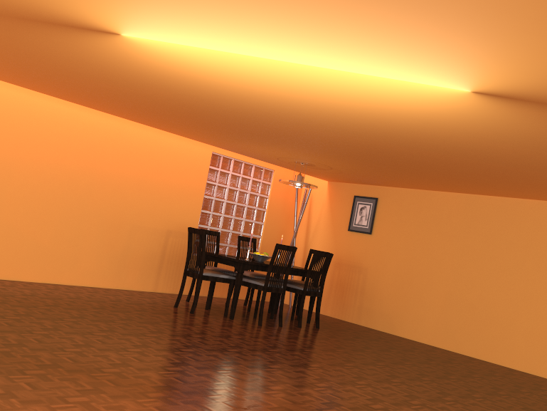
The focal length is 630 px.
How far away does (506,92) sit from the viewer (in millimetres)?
2973

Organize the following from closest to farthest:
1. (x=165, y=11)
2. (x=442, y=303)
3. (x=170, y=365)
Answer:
(x=165, y=11)
(x=170, y=365)
(x=442, y=303)

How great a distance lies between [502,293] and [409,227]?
4.42 feet

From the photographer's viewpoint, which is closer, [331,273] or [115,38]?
[115,38]

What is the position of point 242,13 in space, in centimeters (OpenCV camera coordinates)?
(-12, -78, 258)

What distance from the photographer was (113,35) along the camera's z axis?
3266 millimetres

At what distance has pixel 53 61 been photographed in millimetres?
4146

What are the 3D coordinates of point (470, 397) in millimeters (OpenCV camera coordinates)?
(1387, 1348, 4419)

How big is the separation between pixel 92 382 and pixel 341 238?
211 inches

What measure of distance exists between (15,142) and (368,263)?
4.22 metres

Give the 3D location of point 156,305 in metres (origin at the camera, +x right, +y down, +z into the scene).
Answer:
(-1.13, 0.96, 6.06)

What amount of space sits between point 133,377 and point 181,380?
271 millimetres

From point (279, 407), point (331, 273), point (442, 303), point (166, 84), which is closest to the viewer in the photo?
point (279, 407)

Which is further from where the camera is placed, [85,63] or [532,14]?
[85,63]

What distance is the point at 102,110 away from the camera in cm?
583

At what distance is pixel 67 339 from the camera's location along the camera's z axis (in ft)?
12.6

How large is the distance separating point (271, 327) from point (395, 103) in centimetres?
309

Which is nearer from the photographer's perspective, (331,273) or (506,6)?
(506,6)

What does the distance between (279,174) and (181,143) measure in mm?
1630

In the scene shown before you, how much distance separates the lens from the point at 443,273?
6988mm

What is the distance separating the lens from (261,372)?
393 centimetres

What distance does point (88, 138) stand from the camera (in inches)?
249

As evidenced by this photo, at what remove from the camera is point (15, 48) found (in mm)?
3963
